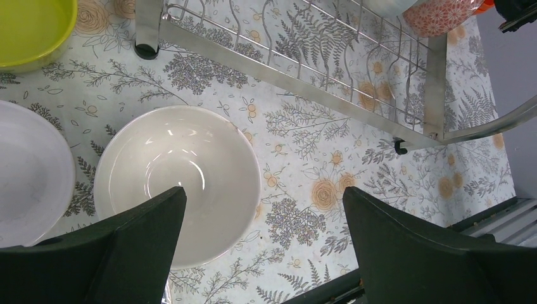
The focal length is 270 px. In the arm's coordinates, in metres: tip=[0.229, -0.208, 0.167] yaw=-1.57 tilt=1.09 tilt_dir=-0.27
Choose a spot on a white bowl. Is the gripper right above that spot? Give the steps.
White bowl: at (180, 147)
Where the gripper would land: (206, 192)
Offset right in the image: about -0.029 m
Offset up in the image: about 0.040 m
Image right, in the arm's axes = (cos(yaw), sin(yaw)) = (cos(-1.57), sin(-1.57)) = (0.001, -1.000)
Image up, in the arm's axes = (-sin(yaw), cos(yaw)) = (1.000, 0.001)
Move = offset right * image right + offset up * image up = -0.029 * (0.001, -1.000) + 0.040 * (1.000, 0.001) = (0.040, 0.029) m
Target = tip + move = (0.229, -0.208) + (0.040, 0.029) = (0.269, -0.179) m
Length of the move = sqrt(0.040^2 + 0.029^2) = 0.049 m
Lined up (within 0.02 m)? 0.049 >= 0.02, so no
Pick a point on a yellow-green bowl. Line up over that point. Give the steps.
Yellow-green bowl: at (38, 21)
Where the gripper would land: (206, 192)
Offset right in the image: about -0.149 m
Offset up in the image: about 0.146 m
Image right, in the arm's axes = (cos(yaw), sin(yaw)) = (cos(-1.57), sin(-1.57)) = (0.001, -1.000)
Image up, in the arm's axes = (-sin(yaw), cos(yaw)) = (1.000, 0.001)
Move = offset right * image right + offset up * image up = -0.149 * (0.001, -1.000) + 0.146 * (1.000, 0.001) = (0.146, 0.149) m
Target = tip + move = (0.229, -0.208) + (0.146, 0.149) = (0.375, -0.059) m
Length of the move = sqrt(0.146^2 + 0.149^2) = 0.209 m
Already lined up (within 0.02 m)? 0.209 >= 0.02, so no
